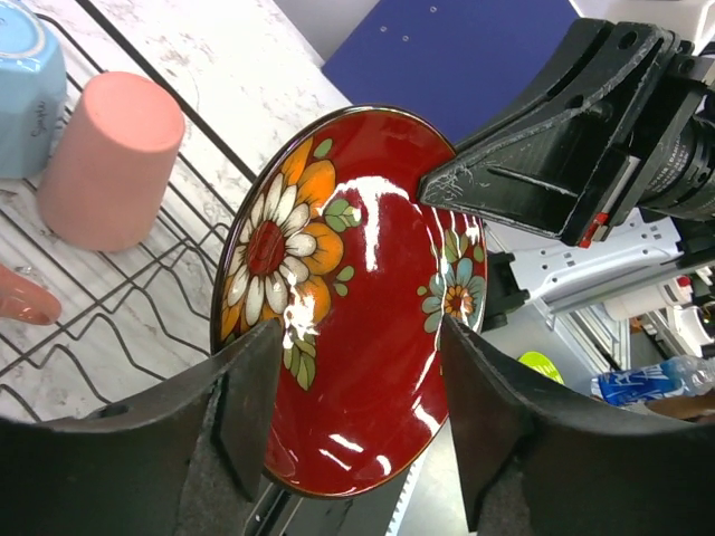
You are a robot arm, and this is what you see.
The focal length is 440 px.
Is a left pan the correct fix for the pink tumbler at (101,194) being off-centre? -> Yes.
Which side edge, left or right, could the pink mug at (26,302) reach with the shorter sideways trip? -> Left.
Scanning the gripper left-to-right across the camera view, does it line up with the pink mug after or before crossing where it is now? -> Before.
